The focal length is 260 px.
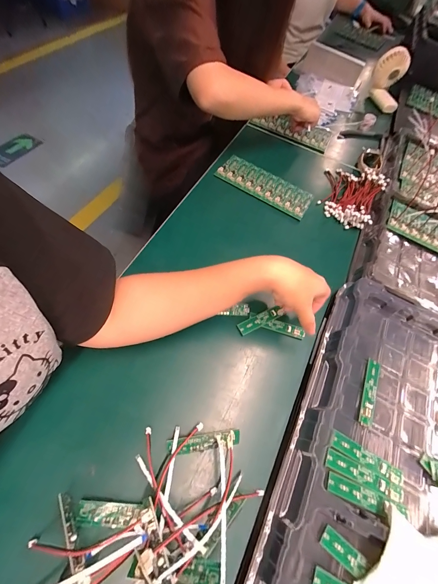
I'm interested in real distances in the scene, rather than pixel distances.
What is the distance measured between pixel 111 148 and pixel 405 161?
1.683 metres

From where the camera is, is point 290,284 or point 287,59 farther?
point 287,59

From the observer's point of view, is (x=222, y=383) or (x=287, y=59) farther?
(x=287, y=59)

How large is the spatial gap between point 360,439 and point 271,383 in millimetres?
118

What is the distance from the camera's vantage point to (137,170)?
35.17 inches

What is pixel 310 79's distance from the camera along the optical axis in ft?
2.413

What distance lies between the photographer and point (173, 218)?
69.1 centimetres

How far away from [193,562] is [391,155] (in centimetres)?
79.2

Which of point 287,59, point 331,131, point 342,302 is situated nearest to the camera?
point 342,302

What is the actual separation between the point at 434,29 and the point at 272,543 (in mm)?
1554

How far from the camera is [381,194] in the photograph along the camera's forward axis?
20.84 inches

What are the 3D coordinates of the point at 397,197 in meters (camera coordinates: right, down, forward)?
(0.365, -0.193, 0.523)

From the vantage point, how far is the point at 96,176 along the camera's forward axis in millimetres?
1793

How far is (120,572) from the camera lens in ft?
0.793

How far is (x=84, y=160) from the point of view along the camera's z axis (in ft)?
5.771

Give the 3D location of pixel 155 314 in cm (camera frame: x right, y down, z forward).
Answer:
(-7.5, 2.6, 30.2)

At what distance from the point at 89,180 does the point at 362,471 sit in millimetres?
2126

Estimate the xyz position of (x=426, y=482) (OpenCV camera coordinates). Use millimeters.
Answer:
(236, 216, 290)

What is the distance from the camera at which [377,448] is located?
0.968ft

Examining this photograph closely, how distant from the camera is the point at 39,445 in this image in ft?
0.915

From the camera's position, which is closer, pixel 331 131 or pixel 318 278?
pixel 318 278

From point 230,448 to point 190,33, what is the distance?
2.070 ft

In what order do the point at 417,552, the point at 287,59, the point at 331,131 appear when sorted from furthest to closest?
the point at 287,59 → the point at 331,131 → the point at 417,552
